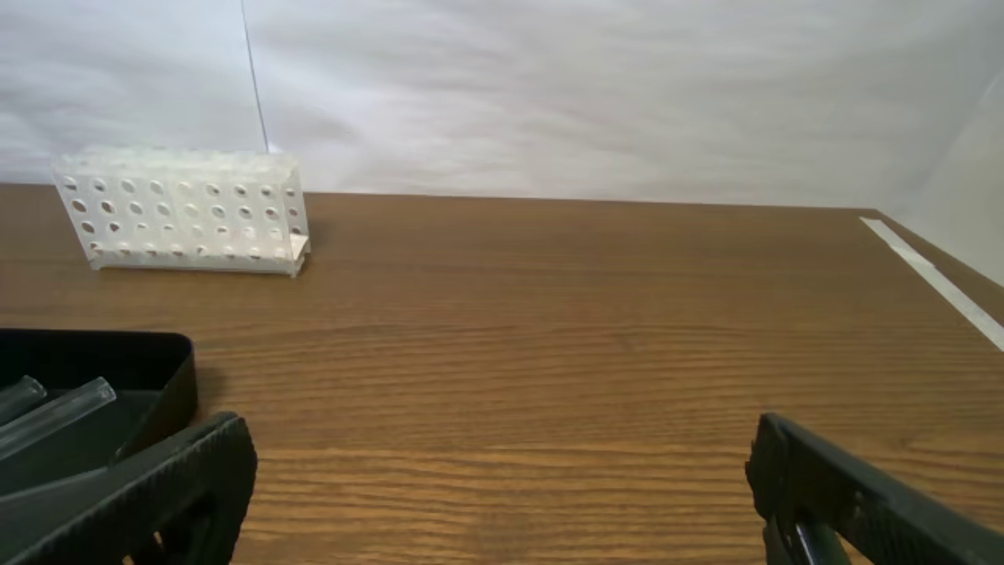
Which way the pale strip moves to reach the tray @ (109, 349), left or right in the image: left.
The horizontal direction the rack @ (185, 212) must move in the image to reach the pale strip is right.
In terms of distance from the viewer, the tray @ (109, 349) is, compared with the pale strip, closer.
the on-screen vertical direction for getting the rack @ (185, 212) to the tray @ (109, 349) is down
